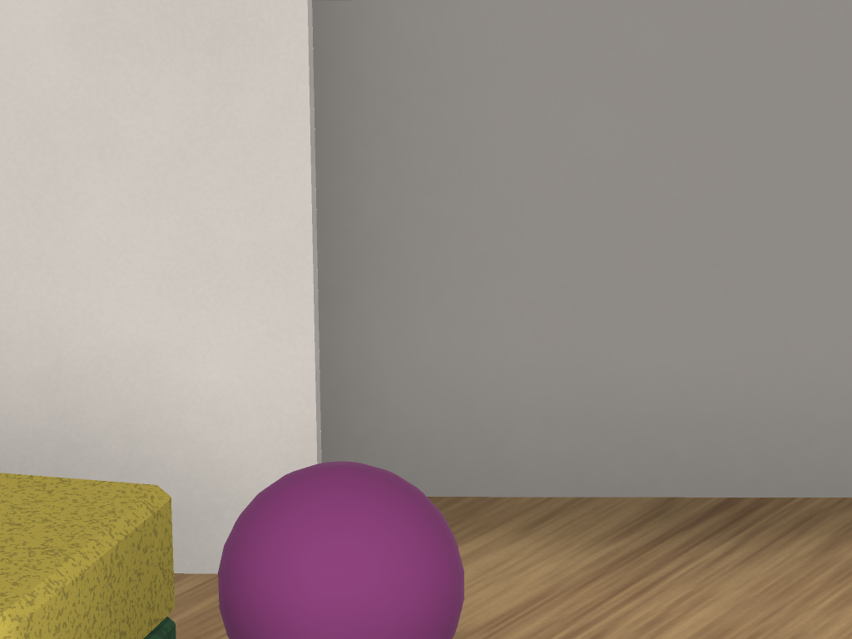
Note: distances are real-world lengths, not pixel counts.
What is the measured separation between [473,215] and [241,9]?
0.060 m

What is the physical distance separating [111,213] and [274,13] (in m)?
0.047

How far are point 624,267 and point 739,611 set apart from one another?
0.068 meters

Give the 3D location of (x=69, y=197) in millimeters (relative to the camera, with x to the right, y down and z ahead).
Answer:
(-64, -22, 490)

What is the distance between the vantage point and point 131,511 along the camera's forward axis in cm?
44.8

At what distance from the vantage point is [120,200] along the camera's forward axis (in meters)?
0.490

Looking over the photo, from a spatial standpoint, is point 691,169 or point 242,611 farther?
point 691,169

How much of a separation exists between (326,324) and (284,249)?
0.025 meters

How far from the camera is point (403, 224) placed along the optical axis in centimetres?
50.6

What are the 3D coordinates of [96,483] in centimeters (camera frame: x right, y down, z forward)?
(-5.6, 2.8, 46.2)

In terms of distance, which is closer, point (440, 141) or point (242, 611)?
point (242, 611)

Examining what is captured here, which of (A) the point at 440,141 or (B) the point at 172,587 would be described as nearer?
(B) the point at 172,587

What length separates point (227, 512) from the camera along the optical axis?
0.503 metres

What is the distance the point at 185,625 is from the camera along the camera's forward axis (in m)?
0.480

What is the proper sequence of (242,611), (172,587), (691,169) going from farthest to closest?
(691,169), (172,587), (242,611)

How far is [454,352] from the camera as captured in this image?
511 mm

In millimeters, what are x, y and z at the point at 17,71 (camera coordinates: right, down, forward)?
(-73, -44, 485)

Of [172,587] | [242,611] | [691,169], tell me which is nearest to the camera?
[242,611]

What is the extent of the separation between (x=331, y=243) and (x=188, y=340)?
0.033 m

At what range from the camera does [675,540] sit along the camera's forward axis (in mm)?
522

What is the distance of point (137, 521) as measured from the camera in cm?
44.7

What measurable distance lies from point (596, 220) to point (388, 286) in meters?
0.041

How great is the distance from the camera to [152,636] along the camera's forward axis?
1.501 ft
